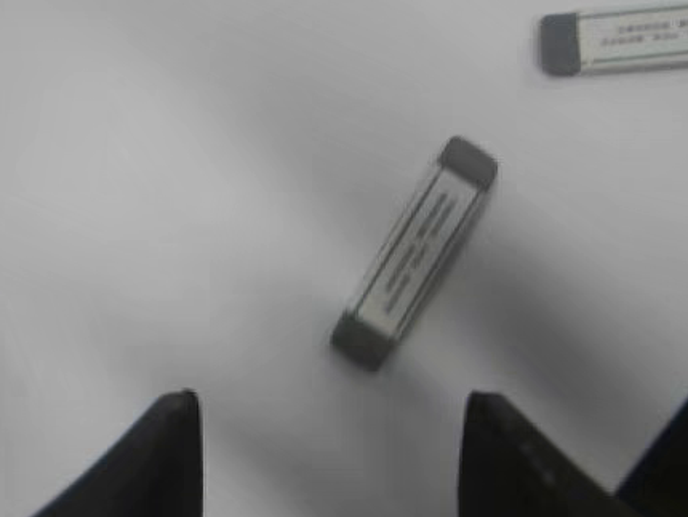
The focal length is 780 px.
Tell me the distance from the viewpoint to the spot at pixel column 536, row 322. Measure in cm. 21.0 cm.
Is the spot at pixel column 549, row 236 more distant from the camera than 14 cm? Yep.
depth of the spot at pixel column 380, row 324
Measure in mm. 202 mm.
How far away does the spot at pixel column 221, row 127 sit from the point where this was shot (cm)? 21.1 cm.
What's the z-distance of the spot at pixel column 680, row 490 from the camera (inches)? 8.3 in.
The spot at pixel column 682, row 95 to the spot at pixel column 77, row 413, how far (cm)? 18.1 cm.
